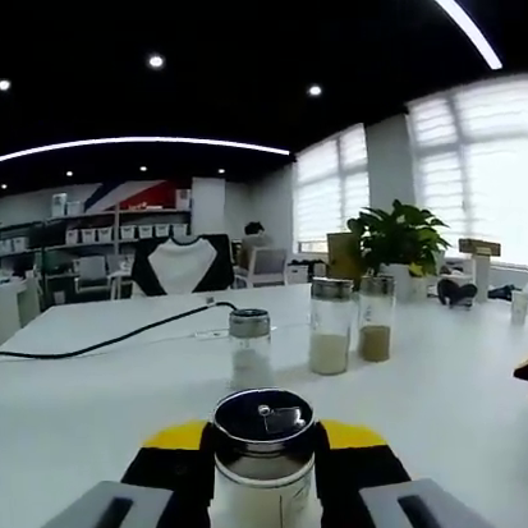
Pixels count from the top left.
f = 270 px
Measure how far the potted plant @ (402, 239) and the seasoning bottle @ (330, 306) are from each other. [centimeters] Spell it out. sixty-nine centimetres
teleop here, will the seasoning bottle @ (330, 306) fit between the pads at 3 centimetres open? Yes or no? no
how long is the seasoning bottle @ (330, 306) actually, not in the image
[centimeters] Spell it out. twelve centimetres
